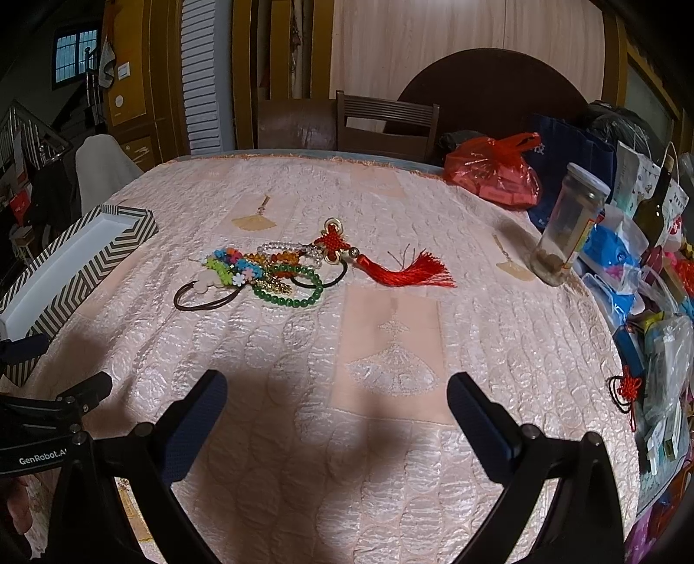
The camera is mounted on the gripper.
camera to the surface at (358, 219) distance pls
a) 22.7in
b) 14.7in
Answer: b
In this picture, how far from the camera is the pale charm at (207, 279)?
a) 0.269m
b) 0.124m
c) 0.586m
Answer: a
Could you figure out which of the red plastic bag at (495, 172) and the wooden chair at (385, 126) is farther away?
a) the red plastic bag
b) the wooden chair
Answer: b
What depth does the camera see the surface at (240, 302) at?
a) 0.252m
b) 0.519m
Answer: a
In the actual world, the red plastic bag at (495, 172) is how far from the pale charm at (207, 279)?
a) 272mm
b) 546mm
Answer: b
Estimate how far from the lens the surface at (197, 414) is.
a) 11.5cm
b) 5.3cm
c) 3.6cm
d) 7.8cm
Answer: d
